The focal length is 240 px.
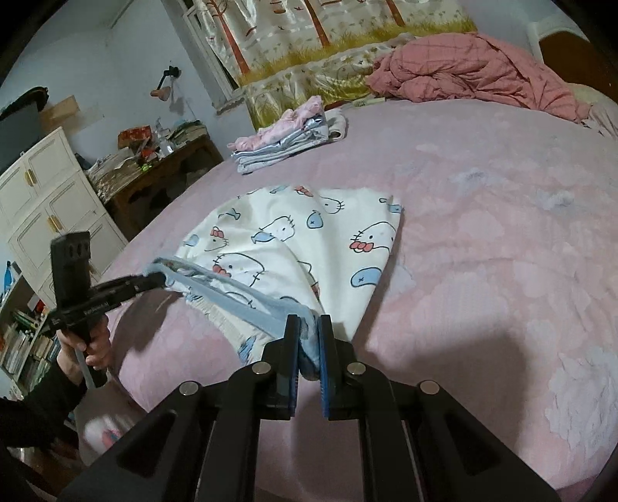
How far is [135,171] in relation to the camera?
1091 mm

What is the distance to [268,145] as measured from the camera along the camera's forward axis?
585 mm

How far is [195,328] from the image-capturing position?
0.732 feet

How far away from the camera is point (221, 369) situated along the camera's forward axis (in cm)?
17.2

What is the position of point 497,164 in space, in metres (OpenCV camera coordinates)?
(0.260, -0.133, 0.233)

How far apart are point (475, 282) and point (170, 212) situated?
2.849 ft

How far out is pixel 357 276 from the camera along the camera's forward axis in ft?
0.536

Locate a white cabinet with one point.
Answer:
[43, 209]

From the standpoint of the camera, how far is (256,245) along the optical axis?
0.204m

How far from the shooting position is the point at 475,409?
3.31 inches

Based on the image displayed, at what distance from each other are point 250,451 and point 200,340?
189mm

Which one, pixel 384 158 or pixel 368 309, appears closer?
pixel 368 309

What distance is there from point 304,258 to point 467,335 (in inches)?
5.07

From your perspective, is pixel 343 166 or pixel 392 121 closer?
pixel 343 166

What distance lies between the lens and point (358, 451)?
96 millimetres

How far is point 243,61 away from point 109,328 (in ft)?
4.794

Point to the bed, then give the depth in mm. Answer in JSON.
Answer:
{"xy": [502, 270], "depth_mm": 133}

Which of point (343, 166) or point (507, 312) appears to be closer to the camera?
point (507, 312)

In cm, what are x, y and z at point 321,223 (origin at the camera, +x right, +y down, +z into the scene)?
(1.0, -3.1, 19.6)
